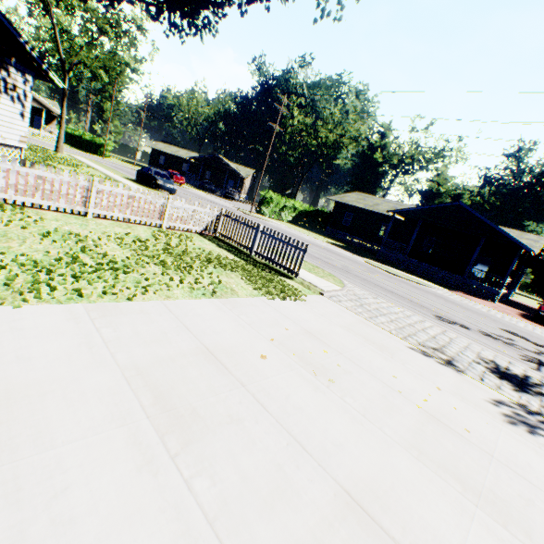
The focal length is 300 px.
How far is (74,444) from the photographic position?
95.3 inches

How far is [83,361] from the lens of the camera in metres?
3.35

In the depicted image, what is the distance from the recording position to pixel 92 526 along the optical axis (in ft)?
6.39

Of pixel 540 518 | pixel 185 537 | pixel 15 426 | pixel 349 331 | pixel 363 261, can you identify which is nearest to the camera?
pixel 185 537

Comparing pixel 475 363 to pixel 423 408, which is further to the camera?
pixel 475 363

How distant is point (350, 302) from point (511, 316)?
50.1 ft

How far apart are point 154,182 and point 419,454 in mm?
24714

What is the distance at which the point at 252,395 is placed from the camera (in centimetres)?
371

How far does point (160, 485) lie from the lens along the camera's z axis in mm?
2334

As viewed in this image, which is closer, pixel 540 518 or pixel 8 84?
pixel 540 518

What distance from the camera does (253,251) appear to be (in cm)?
1141

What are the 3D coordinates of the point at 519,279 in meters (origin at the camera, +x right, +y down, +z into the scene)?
(26.57, 0.82, 32.06)

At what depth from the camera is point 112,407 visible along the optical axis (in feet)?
9.45

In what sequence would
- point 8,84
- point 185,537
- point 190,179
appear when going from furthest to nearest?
point 190,179, point 8,84, point 185,537

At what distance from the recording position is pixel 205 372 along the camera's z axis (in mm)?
3854

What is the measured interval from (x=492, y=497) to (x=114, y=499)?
392 centimetres

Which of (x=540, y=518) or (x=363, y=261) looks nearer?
(x=540, y=518)

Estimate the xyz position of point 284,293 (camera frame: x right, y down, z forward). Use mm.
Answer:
(346, 600, 8240)

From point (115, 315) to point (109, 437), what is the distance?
7.43 ft

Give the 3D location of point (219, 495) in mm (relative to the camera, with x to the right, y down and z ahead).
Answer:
(-425, 1813, 2407)

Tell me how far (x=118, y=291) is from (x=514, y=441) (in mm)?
6899

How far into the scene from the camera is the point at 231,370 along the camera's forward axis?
407 centimetres

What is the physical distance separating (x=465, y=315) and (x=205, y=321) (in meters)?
13.6
